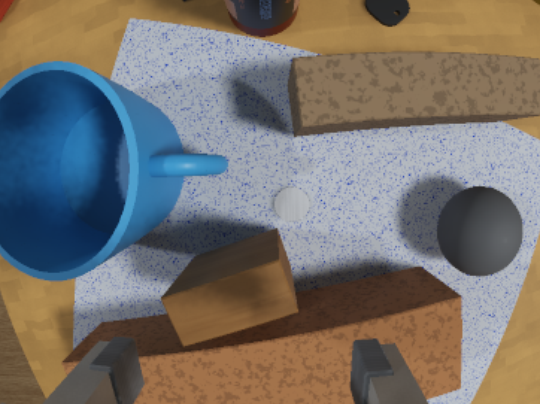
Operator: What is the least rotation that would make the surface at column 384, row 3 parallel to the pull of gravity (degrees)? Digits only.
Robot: 90
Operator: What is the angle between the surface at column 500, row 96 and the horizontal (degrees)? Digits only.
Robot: 0
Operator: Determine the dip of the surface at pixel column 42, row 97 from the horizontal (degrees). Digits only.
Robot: 89
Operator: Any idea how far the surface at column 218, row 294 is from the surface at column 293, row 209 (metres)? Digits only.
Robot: 0.089
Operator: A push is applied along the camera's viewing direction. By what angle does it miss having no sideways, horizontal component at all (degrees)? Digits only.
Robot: 6
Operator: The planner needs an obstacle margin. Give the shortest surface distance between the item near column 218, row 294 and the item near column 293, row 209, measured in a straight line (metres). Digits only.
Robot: 0.006
